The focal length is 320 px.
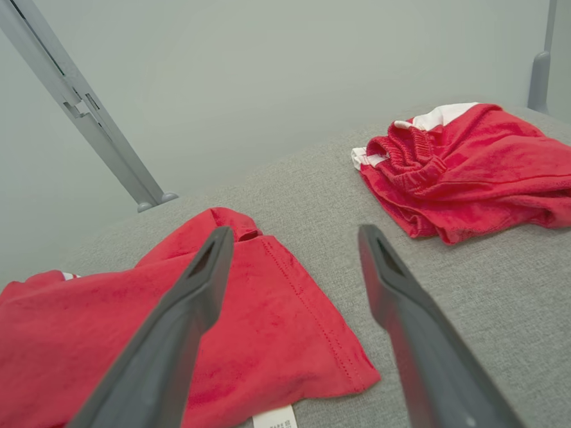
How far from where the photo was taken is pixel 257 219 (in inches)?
13.27

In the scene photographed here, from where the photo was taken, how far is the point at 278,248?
25.8cm

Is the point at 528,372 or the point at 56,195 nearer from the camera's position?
the point at 528,372

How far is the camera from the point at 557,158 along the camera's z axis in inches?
8.92

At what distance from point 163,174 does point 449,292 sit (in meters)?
0.67

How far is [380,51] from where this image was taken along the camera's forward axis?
25.50 inches

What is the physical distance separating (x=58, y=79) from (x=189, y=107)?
24.8 centimetres

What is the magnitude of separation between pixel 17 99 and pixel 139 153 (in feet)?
0.80

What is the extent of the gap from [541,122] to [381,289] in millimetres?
358

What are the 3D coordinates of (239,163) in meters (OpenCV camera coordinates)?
(-0.107, -0.119, 0.745)

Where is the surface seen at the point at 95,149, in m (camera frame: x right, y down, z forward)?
(-0.413, -0.139, 0.678)

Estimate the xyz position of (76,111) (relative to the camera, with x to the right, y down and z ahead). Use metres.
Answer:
(-0.423, -0.208, 0.628)

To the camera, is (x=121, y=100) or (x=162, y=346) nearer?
(x=162, y=346)

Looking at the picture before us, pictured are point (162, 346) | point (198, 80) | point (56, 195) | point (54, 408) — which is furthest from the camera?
point (56, 195)

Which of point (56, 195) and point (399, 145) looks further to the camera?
point (56, 195)

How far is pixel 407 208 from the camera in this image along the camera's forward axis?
0.26 meters

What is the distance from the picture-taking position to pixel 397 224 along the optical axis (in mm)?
269

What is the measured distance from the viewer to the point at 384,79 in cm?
68.4

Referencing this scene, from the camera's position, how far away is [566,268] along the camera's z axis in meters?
0.20

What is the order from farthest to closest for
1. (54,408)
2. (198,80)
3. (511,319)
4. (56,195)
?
(56,195), (198,80), (54,408), (511,319)

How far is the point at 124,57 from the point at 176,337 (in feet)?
2.20

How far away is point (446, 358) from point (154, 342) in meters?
0.06

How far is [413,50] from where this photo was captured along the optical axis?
65.7cm
